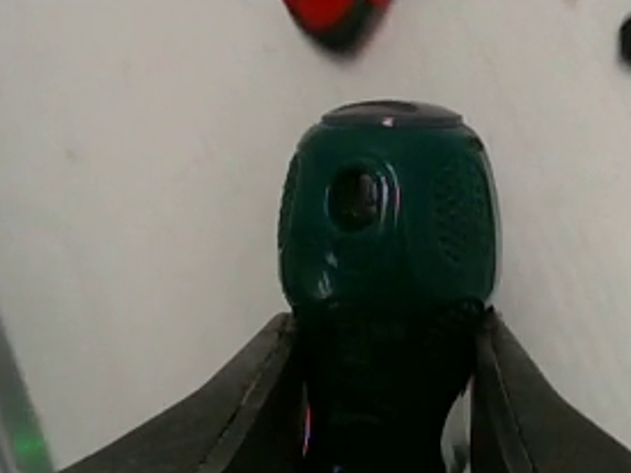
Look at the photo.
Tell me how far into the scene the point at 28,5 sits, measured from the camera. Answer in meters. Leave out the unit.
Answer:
0.313
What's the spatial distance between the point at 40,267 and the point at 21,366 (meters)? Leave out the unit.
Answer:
0.032
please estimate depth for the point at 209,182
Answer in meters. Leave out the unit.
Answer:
0.280
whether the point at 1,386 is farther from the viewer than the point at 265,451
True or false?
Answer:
True.
